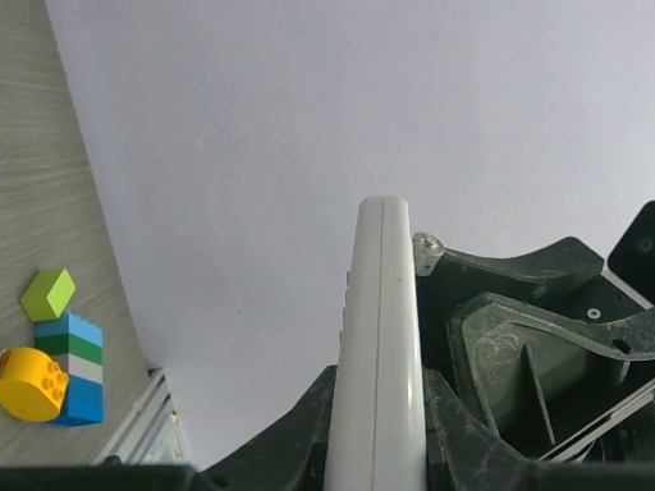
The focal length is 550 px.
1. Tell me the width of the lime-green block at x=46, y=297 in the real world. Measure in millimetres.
The real width of the lime-green block at x=46, y=297 is roughly 36 millimetres.
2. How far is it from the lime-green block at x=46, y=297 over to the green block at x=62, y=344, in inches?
Measured in 3D, the distance from the lime-green block at x=46, y=297 to the green block at x=62, y=344 is 1.8 inches.
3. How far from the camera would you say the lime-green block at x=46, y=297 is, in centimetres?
The z-distance from the camera to the lime-green block at x=46, y=297 is 49.5 centimetres.
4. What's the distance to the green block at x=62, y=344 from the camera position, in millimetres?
From the viewpoint of this photo, the green block at x=62, y=344 is 503 millimetres away.
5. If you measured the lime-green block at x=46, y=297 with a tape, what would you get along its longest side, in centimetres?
The longest side of the lime-green block at x=46, y=297 is approximately 5.5 centimetres.
